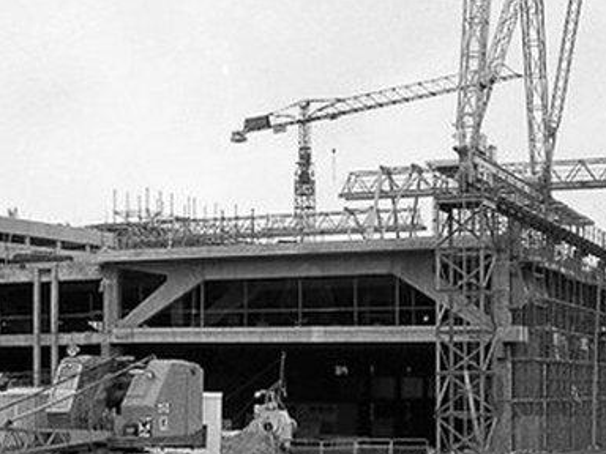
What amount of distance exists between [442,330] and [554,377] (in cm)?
1024

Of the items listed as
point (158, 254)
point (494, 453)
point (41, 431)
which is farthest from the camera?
point (158, 254)

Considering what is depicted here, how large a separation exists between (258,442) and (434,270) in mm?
17789

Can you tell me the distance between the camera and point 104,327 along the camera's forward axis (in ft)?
261

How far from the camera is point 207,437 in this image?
162 ft

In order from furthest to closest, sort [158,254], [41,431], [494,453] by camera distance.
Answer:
[158,254], [494,453], [41,431]

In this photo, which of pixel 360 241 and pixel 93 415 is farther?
pixel 360 241

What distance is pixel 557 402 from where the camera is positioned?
7591 centimetres

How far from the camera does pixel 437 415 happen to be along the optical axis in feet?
214

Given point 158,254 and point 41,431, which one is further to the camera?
point 158,254

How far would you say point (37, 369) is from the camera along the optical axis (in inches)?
3126

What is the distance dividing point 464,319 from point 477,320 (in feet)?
3.49

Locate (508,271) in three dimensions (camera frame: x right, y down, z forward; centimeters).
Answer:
(969, 212, 6940)

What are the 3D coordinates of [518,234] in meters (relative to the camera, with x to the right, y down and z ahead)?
(10.37, 0.34, 71.02)

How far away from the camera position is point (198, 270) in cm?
7852

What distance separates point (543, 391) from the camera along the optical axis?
73.0m

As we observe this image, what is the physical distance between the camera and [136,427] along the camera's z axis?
4257 centimetres

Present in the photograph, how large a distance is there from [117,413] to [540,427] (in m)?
34.4

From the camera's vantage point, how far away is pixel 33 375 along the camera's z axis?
69.5m

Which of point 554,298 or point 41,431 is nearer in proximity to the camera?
point 41,431

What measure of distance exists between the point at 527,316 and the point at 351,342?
31.1 ft

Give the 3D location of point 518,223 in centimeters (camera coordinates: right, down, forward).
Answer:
(1037, -19, 7102)

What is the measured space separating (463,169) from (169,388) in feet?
93.1
